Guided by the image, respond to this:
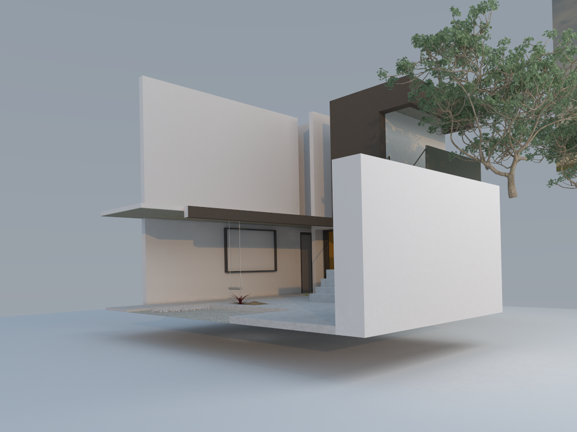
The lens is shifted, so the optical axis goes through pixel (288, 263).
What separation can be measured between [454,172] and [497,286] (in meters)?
5.86

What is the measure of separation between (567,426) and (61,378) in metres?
6.50

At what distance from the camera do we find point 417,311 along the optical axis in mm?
7209

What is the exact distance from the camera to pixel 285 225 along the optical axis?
15557mm

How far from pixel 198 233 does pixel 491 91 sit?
796cm

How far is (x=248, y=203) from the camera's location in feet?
48.9

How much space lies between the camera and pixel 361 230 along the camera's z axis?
20.9ft

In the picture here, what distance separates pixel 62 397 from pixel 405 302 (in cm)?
466

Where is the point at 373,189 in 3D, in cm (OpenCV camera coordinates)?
(112, -97, 653)

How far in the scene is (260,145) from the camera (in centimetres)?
1528

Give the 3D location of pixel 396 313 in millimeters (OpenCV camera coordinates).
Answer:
(1483, 690, 6838)

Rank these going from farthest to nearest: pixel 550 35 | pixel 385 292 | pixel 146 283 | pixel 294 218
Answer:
pixel 294 218
pixel 146 283
pixel 550 35
pixel 385 292

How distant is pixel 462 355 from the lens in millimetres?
8467

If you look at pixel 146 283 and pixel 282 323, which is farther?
pixel 146 283

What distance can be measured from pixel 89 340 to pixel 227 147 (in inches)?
259

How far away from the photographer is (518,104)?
975 centimetres

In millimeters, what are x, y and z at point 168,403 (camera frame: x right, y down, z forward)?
(-1401, 1642, 5820)

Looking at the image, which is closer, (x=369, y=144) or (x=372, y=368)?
(x=372, y=368)

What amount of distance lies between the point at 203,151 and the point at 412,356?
27.6ft

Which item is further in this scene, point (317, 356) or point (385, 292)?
point (317, 356)

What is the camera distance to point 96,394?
6319 millimetres

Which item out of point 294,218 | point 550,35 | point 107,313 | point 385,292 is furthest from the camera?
point 107,313

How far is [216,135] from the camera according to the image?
14140 mm
